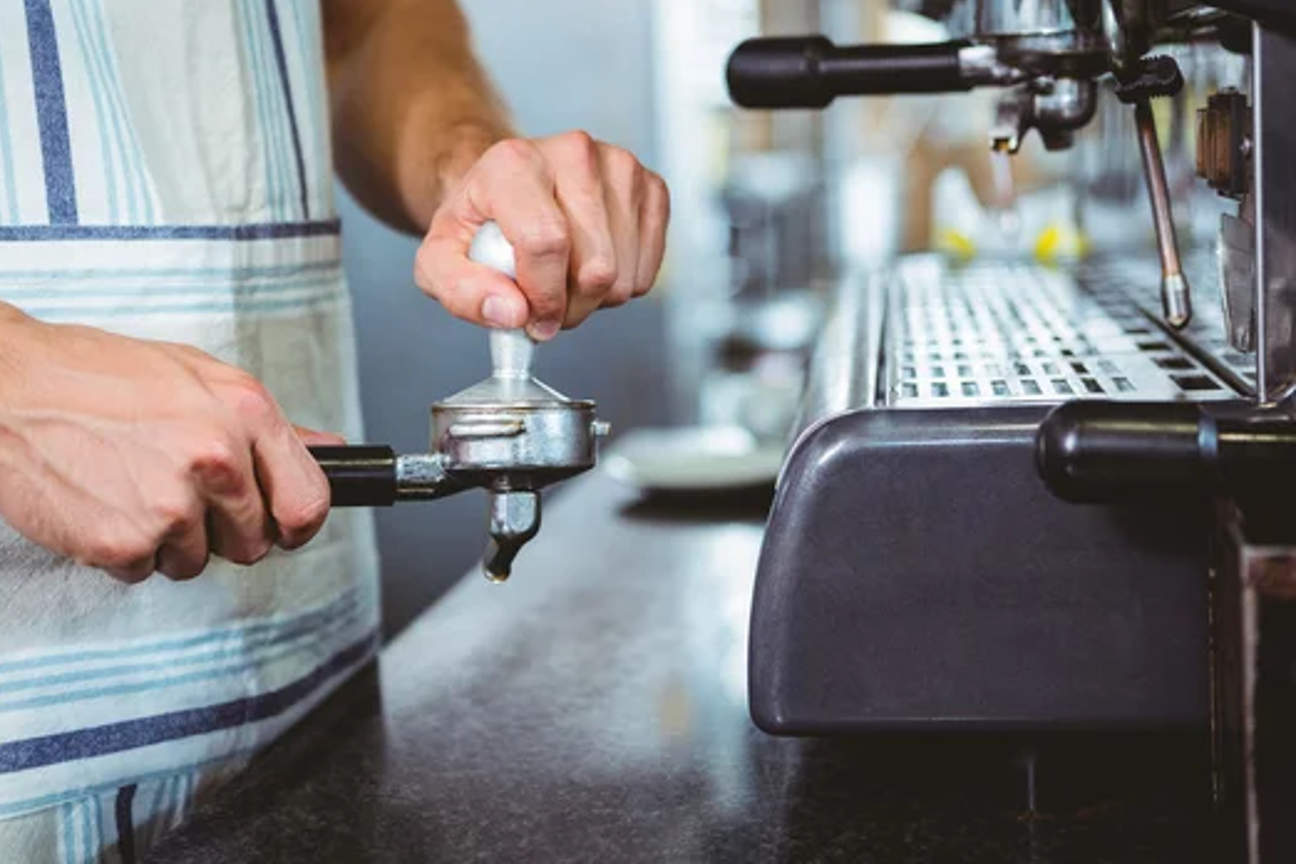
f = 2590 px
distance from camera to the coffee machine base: 1.13 meters
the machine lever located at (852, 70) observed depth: 1.35 meters
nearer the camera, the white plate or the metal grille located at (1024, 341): the metal grille
